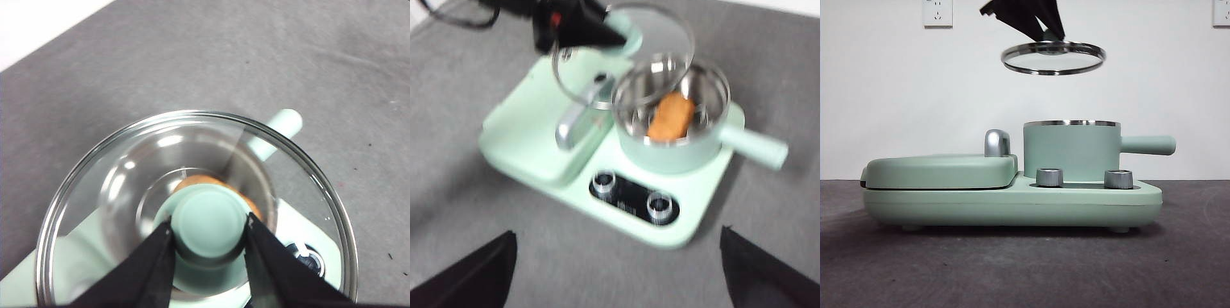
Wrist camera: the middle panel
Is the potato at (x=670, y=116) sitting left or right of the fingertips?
Right

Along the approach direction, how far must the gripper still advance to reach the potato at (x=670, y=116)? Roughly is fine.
Approximately 35 centimeters

